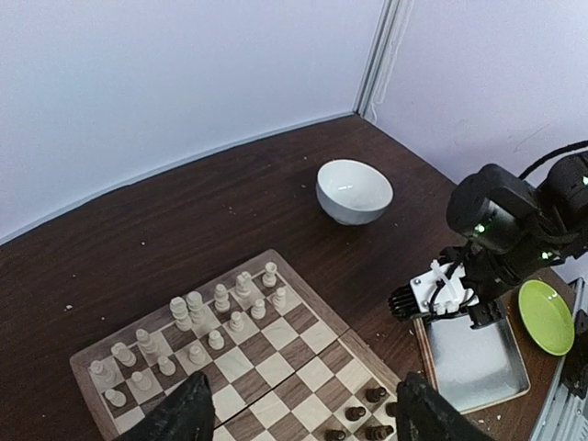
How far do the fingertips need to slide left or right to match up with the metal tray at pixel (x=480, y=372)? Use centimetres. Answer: right by 24.1
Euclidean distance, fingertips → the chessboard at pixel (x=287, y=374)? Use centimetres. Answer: 22.2
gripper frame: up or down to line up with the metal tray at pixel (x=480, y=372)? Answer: down
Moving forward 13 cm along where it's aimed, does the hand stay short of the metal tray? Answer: Yes
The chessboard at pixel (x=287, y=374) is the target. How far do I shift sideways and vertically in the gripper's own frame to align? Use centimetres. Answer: left by 1.8; down by 16.8
